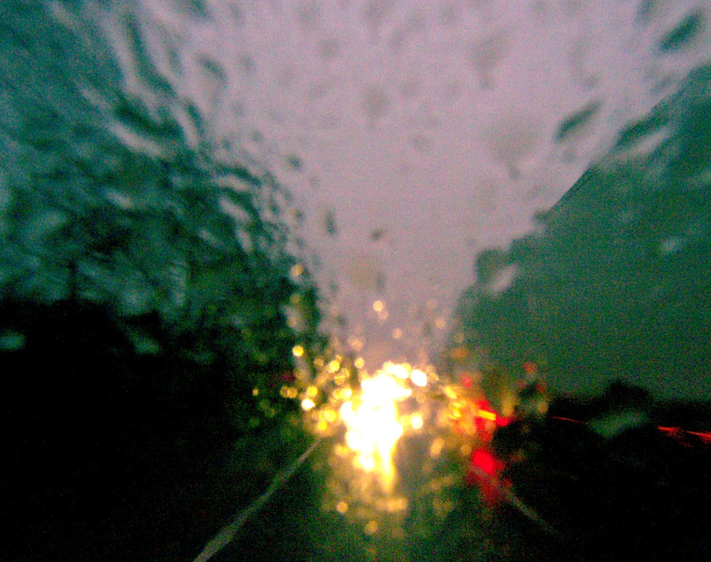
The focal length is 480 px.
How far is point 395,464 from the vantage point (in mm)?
9015

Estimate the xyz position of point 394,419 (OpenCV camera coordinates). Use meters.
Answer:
(1.76, 6.13, 20.48)

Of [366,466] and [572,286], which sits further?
[366,466]

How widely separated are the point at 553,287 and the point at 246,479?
6773 mm

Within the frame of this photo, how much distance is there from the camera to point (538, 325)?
280 inches

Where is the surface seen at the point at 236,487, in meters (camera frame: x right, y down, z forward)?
(-2.21, 3.79, 8.33)

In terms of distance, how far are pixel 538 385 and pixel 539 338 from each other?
2.31ft

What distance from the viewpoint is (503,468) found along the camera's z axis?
840 cm

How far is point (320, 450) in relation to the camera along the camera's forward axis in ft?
37.3

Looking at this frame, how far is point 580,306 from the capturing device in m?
5.63

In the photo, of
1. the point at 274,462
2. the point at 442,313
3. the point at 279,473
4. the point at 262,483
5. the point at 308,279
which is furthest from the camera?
the point at 308,279

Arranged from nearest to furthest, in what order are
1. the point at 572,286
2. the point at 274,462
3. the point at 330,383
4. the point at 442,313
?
the point at 442,313, the point at 572,286, the point at 274,462, the point at 330,383

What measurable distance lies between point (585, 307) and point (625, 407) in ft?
5.14

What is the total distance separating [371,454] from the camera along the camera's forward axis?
1045cm

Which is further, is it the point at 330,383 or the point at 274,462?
the point at 330,383

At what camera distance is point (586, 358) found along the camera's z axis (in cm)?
540

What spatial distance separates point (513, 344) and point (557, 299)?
86.6 inches

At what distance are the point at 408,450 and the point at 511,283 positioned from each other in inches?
193

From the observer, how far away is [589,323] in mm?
5329

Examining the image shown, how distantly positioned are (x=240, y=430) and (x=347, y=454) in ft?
29.6

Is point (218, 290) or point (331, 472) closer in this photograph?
point (331, 472)

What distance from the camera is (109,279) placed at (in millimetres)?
17414

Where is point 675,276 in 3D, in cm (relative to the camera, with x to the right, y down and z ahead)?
(263, -4, 389)
